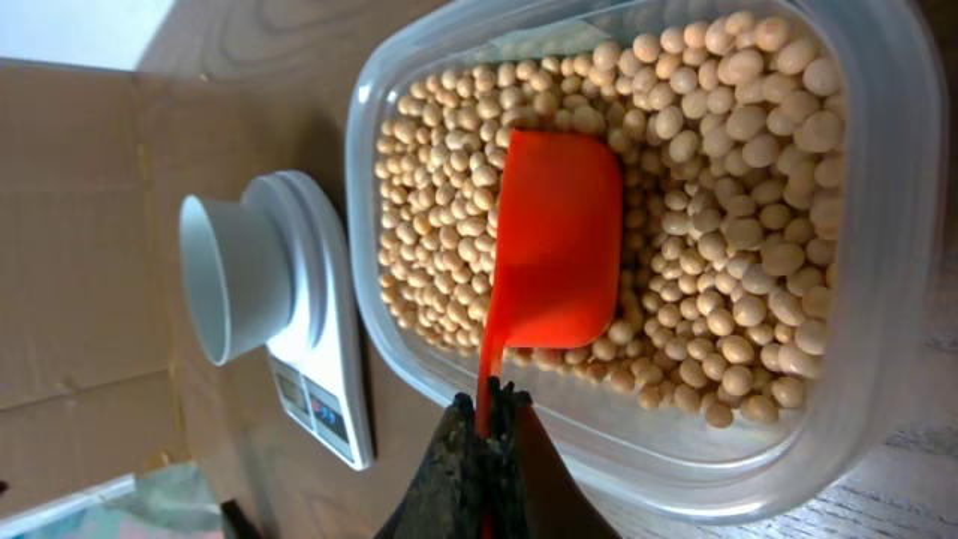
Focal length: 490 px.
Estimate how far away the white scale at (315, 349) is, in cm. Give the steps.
Real size ≈ 22.0 cm
Edge pixels: (286, 171), (333, 452)
Apparent size = sqrt((333 - 286)^2 + (452 - 171)^2) = 285 px
Distance from the camera = focal length * real size / apparent size = 490 * 22.0 / 285 = 37.8 cm
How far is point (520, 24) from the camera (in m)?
0.125
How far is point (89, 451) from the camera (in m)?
0.939
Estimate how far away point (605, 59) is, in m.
0.121
